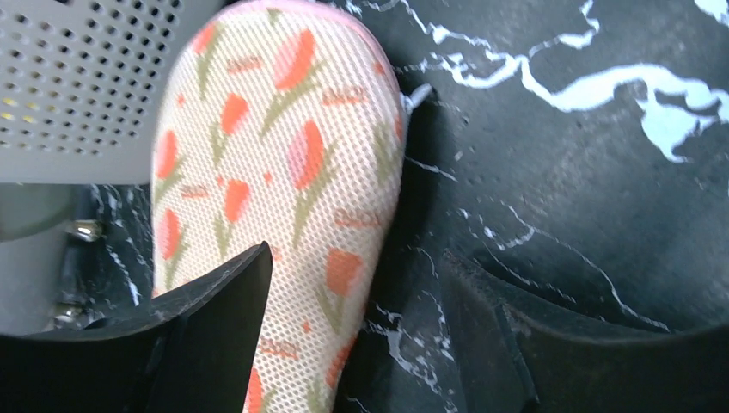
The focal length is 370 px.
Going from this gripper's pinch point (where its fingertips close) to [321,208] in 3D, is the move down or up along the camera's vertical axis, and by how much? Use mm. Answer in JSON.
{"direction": "up", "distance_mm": 19}

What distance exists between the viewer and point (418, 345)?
17.5 centimetres

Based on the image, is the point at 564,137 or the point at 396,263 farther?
the point at 396,263

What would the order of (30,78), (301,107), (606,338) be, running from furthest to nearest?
(30,78) → (301,107) → (606,338)

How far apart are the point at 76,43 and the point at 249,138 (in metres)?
0.136

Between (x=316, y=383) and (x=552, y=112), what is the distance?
0.491 feet

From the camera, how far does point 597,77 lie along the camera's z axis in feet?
0.432

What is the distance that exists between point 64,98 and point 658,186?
31.5 centimetres

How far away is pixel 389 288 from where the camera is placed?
0.185 m

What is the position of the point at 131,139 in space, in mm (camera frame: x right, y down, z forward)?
(-174, -54, 283)

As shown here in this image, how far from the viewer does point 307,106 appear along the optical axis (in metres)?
0.164

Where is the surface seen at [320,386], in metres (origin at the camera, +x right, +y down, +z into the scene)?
(-0.017, 0.079, 0.166)

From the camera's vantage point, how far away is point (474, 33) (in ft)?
0.522

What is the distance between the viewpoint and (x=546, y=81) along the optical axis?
142mm

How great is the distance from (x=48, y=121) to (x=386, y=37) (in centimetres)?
22.6

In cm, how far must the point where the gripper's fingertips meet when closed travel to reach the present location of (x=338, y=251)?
0.9

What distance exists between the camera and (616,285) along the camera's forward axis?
12.8 cm

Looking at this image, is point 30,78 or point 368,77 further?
point 30,78

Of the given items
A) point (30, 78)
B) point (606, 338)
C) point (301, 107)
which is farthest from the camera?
point (30, 78)

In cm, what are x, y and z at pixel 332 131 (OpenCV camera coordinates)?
(-1.1, -3.3, 15.6)

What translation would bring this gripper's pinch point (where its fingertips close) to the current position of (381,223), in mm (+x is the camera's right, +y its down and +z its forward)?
(12, -13, 4)

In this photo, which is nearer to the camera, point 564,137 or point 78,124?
point 564,137

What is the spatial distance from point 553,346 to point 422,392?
0.425ft

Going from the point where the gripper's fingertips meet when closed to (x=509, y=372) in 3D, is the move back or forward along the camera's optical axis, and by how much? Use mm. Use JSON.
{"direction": "back", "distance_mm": 71}

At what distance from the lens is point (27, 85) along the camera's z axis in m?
0.219

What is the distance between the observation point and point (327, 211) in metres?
0.156

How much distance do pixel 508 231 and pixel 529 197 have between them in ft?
0.052
